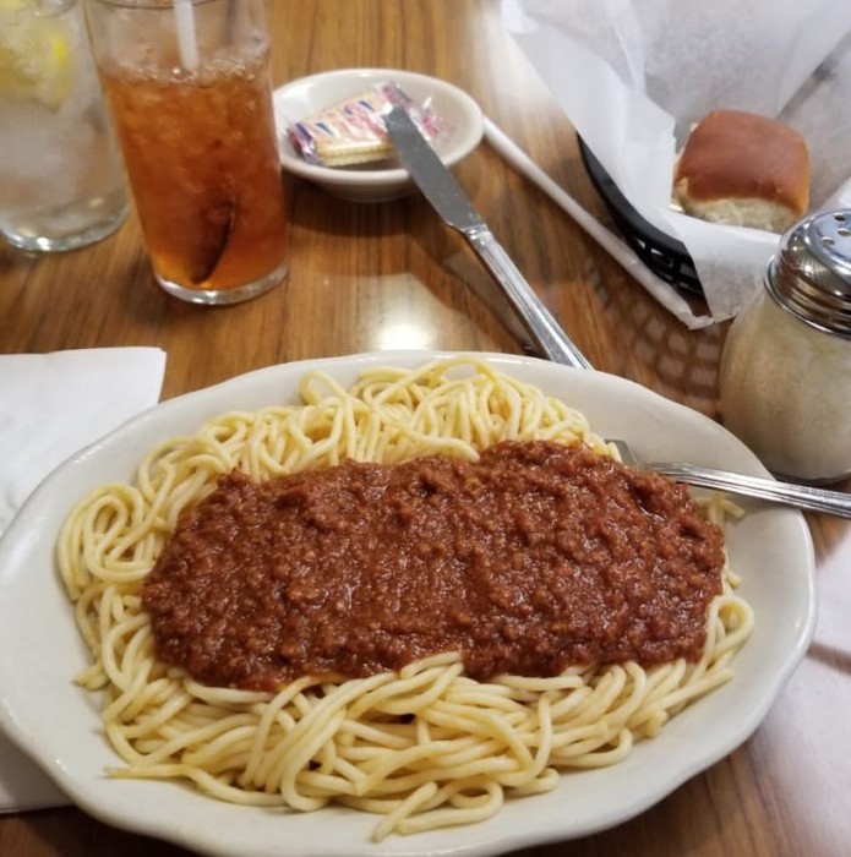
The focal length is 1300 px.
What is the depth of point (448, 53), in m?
0.826
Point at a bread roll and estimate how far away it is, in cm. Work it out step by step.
Pixel: (743, 172)
Edges: (678, 159), (808, 184)
Size in pixels = √((808 − 678)² + (184 − 159)²) = 132 px
Actual size ≈ 6.6 cm
Depth = focal length × actual size ÷ size in pixels = 1300 × 6.6 ÷ 132 = 65.0 cm
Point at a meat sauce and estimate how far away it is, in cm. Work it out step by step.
Pixel: (437, 568)
Edges: (143, 588), (721, 553)
Size in pixels = √((721 − 143)² + (588 − 553)²) = 579 px
Actual size ≈ 21.4 cm
Depth = focal length × actual size ÷ size in pixels = 1300 × 21.4 ÷ 579 = 48.0 cm
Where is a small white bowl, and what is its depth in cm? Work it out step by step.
Pixel: (358, 83)
Edges: (279, 130), (483, 125)
Size in pixels = √((483 − 279)² + (130 − 125)²) = 204 px
Actual size ≈ 11.2 cm
Depth = focal length × actual size ÷ size in pixels = 1300 × 11.2 ÷ 204 = 71.4 cm
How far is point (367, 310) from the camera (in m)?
0.629
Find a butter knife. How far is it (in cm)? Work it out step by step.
Pixel: (478, 236)
Edges: (387, 112), (576, 366)
Size in pixels = √((576 − 387)² + (366 − 112)²) = 317 px
Actual size ≈ 15.7 cm
Depth = focal length × actual size ÷ size in pixels = 1300 × 15.7 ÷ 317 = 64.4 cm
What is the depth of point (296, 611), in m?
0.467
